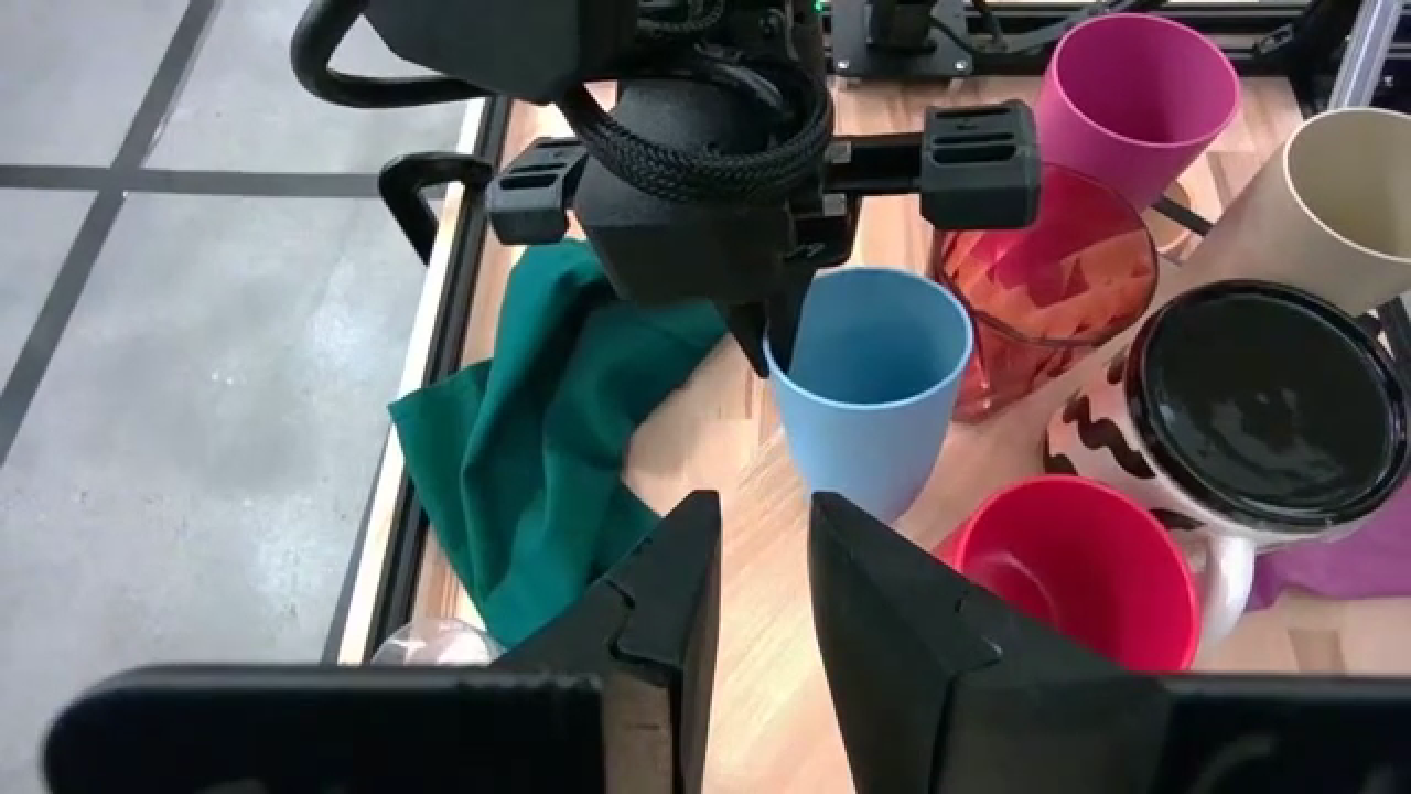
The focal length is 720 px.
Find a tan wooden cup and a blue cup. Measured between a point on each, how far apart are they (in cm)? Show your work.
Tan wooden cup: pixel (1310, 232), depth ≈ 27.3 cm
Blue cup: pixel (869, 384), depth ≈ 35.1 cm
Offset in the image plane ≈ 16.4 cm
Depth offset = 35.1 - 27.3 = 7.8 cm
Total distance = sqrt(offset in the image plane^2 + depth offset^2) = sqrt(16.4^2 + 7.8^2) = 18.2 cm
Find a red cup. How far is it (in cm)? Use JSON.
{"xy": [1061, 543], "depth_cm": 30.3}
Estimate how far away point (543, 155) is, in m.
0.297
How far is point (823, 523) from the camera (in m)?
0.095
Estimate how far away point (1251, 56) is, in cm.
66.1
